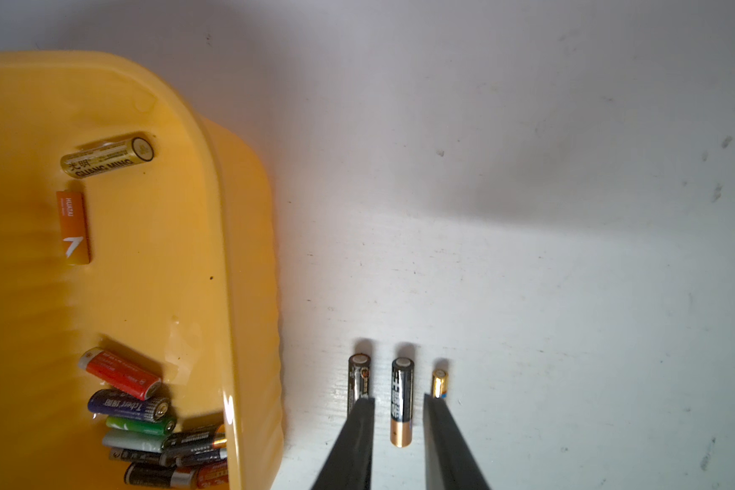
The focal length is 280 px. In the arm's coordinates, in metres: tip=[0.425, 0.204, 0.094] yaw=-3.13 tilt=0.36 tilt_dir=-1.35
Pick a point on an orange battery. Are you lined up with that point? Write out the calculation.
Orange battery: at (70, 198)
Spot straight below the gripper: (405, 325)
Offset right in the picture ≈ -0.204 m
Offset up in the picture ≈ 0.070 m
Picture right, in the arm's axes = (cos(yaw), sin(yaw)) = (cos(-3.13), sin(-3.13)) = (-1.000, -0.012)
Picture up, in the arm's axes = (-sin(yaw), cos(yaw)) = (0.012, -1.000)
Move = offset right × picture right + offset up × picture up = -0.204 × (-1.000, -0.012) + 0.070 × (0.012, -1.000) = (0.205, -0.068) m
Goal = tip + move = (0.425, 0.204) + (0.205, -0.068) = (0.630, 0.136) m
Distance to move = √(0.205² + (-0.068)²) = 0.216 m
Lined up (within 0.02 m)? 0.216 ≥ 0.02, so no
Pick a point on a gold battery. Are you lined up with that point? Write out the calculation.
Gold battery: at (132, 151)
Spot straight below the gripper: (405, 325)
Offset right in the picture ≈ -0.156 m
Offset up in the picture ≈ 0.095 m
Picture right, in the arm's axes = (cos(yaw), sin(yaw)) = (cos(-3.13), sin(-3.13)) = (-1.000, -0.012)
Picture up, in the arm's axes = (-sin(yaw), cos(yaw)) = (0.012, -1.000)
Move = offset right × picture right + offset up × picture up = -0.156 × (-1.000, -0.012) + 0.095 × (0.012, -1.000) = (0.157, -0.093) m
Goal = tip + move = (0.425, 0.204) + (0.157, -0.093) = (0.582, 0.111) m
Distance to move = √(0.157² + (-0.093)²) = 0.182 m
Lined up (within 0.02 m)? 0.182 ≥ 0.02, so no
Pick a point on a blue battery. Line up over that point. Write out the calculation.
Blue battery: at (110, 402)
Spot straight below the gripper: (405, 325)
Offset right in the picture ≈ -0.190 m
Offset up in the picture ≈ -0.051 m
Picture right, in the arm's axes = (cos(yaw), sin(yaw)) = (cos(-3.13), sin(-3.13)) = (-1.000, -0.012)
Picture up, in the arm's axes = (-sin(yaw), cos(yaw)) = (0.012, -1.000)
Move = offset right × picture right + offset up × picture up = -0.190 × (-1.000, -0.012) + (-0.051) × (0.012, -1.000) = (0.189, 0.053) m
Goal = tip + move = (0.425, 0.204) + (0.189, 0.053) = (0.614, 0.257) m
Distance to move = √(0.189² + 0.053²) = 0.196 m
Already lined up (within 0.02 m)? 0.196 ≥ 0.02, so no
